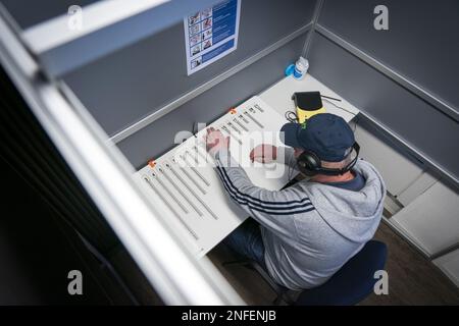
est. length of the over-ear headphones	0.22m
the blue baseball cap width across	0.16m
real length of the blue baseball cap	0.27m
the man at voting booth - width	0.57m
